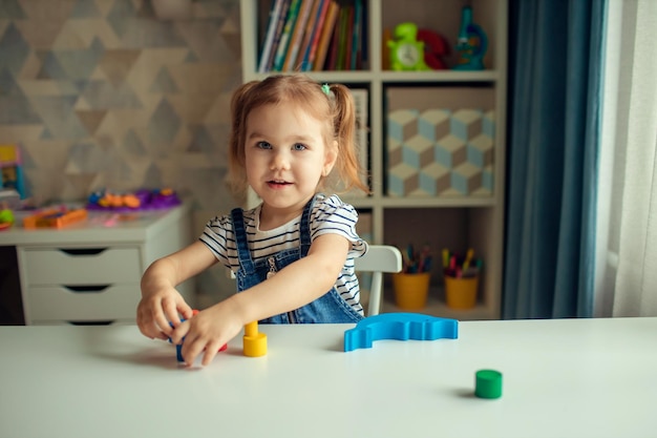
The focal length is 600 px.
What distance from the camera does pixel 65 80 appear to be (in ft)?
7.06

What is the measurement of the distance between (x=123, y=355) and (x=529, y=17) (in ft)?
4.88

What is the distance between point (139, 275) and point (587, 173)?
122 centimetres

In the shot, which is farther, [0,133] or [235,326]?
[0,133]

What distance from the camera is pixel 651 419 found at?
1.77 feet

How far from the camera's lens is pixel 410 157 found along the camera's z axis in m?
1.91

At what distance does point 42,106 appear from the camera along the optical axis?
217cm

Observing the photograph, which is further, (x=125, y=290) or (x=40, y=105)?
(x=40, y=105)

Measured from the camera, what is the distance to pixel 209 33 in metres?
2.14

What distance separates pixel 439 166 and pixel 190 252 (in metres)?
1.12

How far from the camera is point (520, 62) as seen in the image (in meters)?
1.78

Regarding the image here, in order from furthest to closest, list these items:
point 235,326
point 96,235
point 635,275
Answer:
point 96,235, point 635,275, point 235,326

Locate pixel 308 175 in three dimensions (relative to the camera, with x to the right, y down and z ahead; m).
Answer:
(-0.03, -0.07, 0.94)

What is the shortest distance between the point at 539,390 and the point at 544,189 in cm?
107

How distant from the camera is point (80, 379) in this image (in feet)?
2.12

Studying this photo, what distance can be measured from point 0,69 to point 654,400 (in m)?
2.27

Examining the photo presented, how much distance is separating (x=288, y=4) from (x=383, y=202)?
0.69 meters

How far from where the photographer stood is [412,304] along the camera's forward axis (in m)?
2.04

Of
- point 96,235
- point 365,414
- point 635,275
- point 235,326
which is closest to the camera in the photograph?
point 365,414

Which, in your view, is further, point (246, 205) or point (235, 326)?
point (246, 205)

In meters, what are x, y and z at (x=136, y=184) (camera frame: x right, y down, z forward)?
(-0.71, -0.13, 2.22)

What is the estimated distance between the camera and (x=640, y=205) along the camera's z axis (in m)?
1.21

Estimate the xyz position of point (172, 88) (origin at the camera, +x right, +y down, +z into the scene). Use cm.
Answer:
(-56, -47, 217)
